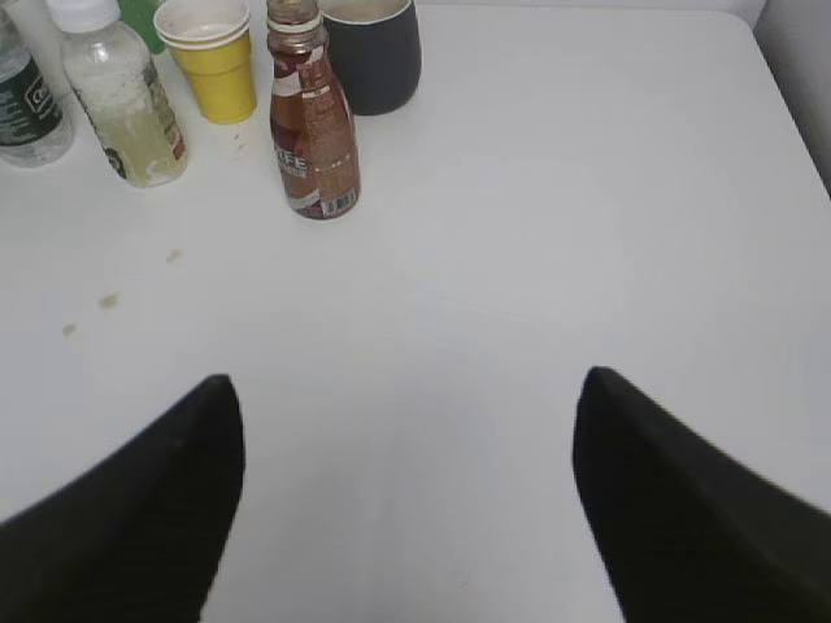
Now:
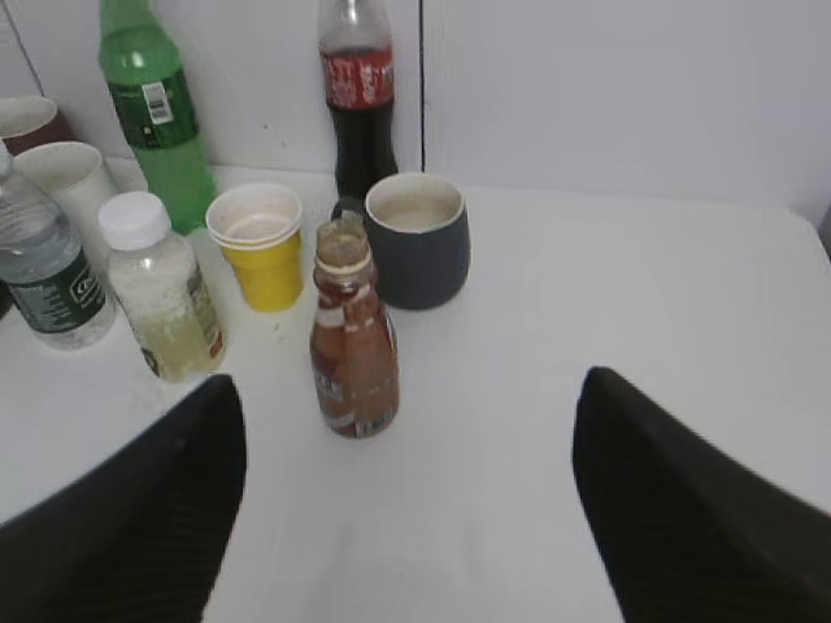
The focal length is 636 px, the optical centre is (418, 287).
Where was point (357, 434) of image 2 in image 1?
[324, 213]
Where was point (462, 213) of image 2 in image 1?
[410, 6]
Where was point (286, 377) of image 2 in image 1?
[250, 178]
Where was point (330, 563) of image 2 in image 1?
[307, 317]
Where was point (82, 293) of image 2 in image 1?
[38, 103]
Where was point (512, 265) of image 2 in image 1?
[461, 73]
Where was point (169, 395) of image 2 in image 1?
[137, 198]
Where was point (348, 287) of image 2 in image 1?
[301, 48]
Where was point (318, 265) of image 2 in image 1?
[271, 27]
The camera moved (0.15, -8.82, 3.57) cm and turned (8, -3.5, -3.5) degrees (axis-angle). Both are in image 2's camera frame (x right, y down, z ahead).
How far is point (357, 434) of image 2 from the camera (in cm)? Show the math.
Match in image 1: (324, 213)
Lens distortion: small
With the camera's turn undone = (324, 213) rotated by (-8, 3.5, 3.5) degrees = (366, 298)
Disparity in y = 298 − 434 = -136 px
Pixels from centre = 298 − 287 = 11 px
Depth = (focal length × move down − pixels from centre × move ahead) ÷ disparity = (636 × (-8.82) − 11 × 3.57) ÷ (-136) = (-5609.52 − 39.27) ÷ (-136) = -5648.79 ÷ (-136) = 41.5 cm
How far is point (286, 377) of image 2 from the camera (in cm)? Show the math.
Match in image 1: (250, 178)
Lens distortion: small
With the camera's turn undone = (250, 178) rotated by (-8, 3.5, 3.5) degrees = (297, 260)
Disparity in y = 260 − 377 = -117 px
Pixels from centre = 260 − 287 = -27 px
Depth = (focal length × move down − pixels from centre × move ahead) ÷ disparity = (636 × (-8.82) − (-27) × 3.57) ÷ (-117) = (-5609.52 − (-96.39)) ÷ (-117) = -5513.13 ÷ (-117) = 47.1 cm
